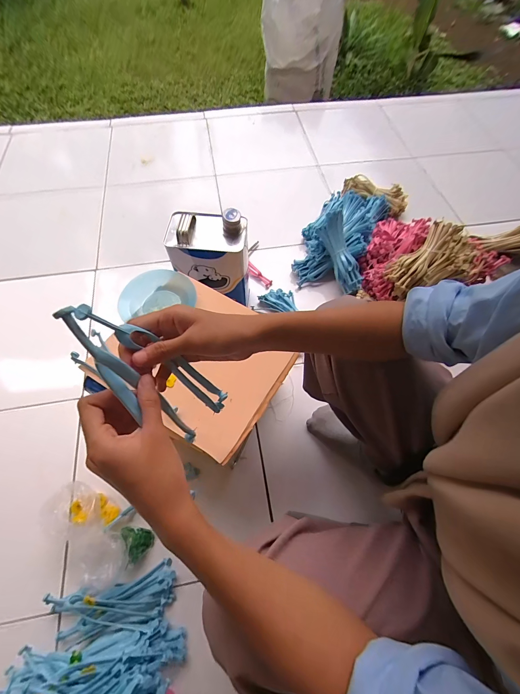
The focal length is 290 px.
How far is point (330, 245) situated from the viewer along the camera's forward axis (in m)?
0.765

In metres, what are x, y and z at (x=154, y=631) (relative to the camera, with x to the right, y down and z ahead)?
(-0.175, 0.473, 0.484)

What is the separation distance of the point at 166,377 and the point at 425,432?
344mm

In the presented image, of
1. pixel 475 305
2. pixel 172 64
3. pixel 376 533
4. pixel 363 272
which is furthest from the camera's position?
pixel 172 64

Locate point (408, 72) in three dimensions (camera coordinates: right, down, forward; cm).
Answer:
(81.5, -150.3, 159.4)

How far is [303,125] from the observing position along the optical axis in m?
1.196

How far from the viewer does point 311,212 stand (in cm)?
103.1

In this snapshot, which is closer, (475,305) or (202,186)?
(475,305)

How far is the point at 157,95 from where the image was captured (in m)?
1.662

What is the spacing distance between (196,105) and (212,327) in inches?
81.03

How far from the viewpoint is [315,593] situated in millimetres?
251

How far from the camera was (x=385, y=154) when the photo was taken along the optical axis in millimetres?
1336

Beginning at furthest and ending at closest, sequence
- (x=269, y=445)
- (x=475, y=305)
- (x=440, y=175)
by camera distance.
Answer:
1. (x=440, y=175)
2. (x=269, y=445)
3. (x=475, y=305)

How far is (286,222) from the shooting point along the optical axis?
1.054 meters

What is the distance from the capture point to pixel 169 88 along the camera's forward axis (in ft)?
5.590

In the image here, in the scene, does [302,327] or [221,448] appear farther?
[221,448]

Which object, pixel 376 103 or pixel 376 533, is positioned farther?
pixel 376 103

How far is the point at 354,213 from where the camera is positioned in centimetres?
82.4

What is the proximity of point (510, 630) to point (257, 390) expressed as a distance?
1.095 ft

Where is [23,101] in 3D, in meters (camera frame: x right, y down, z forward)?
(-1.263, -1.306, 1.553)

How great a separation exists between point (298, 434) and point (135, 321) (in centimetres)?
49.5

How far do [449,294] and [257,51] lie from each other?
2512mm

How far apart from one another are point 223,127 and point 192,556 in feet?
4.707
